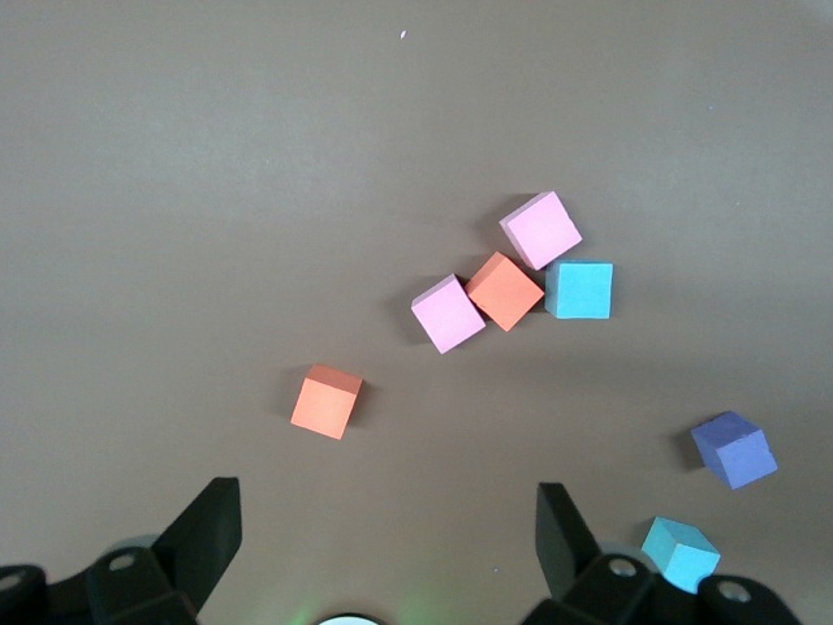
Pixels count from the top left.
Is the orange block at (499, 289) right of the gripper or left of it? Return JSON.
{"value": "right"}

Please say whether the blue cube at (579, 285) lies to the right of the robot's hand. Return JSON.
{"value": true}

What horizontal-and-vertical displacement aligns the gripper with the pink block at (539, 228) (cm)? Return JSON. Count left and up as positive.
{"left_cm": -13.7, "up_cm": 12.5}

Guess how far the pink block at (539, 228) is from the lens. Report lengths in cm. Return JSON.
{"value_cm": 54.2}

how far ahead along the gripper direction is the orange block at (499, 289)
Report lengths in cm. Return JSON.
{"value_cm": 39.5}

